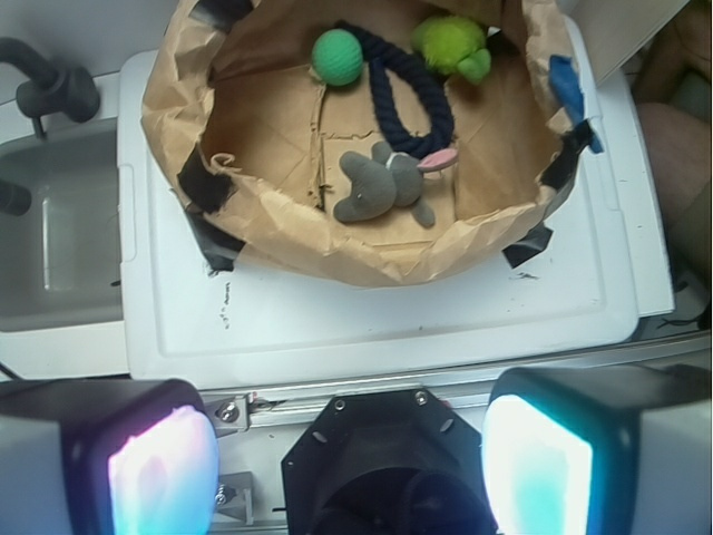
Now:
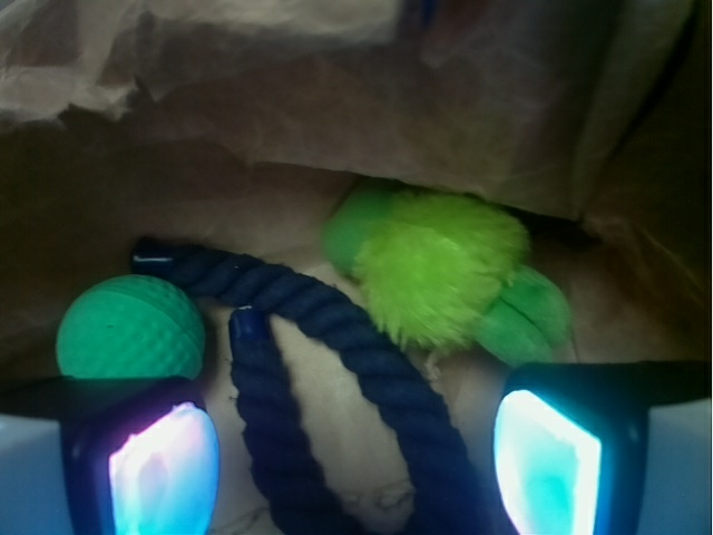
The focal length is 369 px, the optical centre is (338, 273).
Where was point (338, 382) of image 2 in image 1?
[407, 94]
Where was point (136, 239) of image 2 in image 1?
[338, 19]
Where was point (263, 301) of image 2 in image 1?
[384, 56]
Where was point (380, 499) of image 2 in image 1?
[416, 134]
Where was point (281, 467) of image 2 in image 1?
[385, 109]
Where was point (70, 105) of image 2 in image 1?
out of view
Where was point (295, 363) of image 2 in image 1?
[392, 84]
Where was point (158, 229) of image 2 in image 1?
[349, 18]
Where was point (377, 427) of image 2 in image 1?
[420, 111]
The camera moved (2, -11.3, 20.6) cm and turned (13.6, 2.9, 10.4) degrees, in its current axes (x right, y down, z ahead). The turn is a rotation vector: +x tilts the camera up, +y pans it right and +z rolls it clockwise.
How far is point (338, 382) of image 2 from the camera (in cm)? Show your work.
In image 1: (407, 94)
Lens distortion: small
Without the rotation = (407, 94) rotated by (-13.6, -2.9, -10.4) degrees = (360, 186)
Shift in y = 186 - 382 = -196 px
Pixels from centre = 186 - 273 = -87 px
Depth = (focal length * move down - pixels from centre * move ahead) / shift = (369 * (-11.3) - (-87) * 20.6) / (-196) = (-4169.7 - (-1792.2)) / (-196) = -2377.5 / (-196) = 12.1 cm
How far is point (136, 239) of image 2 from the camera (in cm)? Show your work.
In image 1: (338, 19)
Lens distortion: too large to triangulate
Depth by eye ≈ 11.5 cm
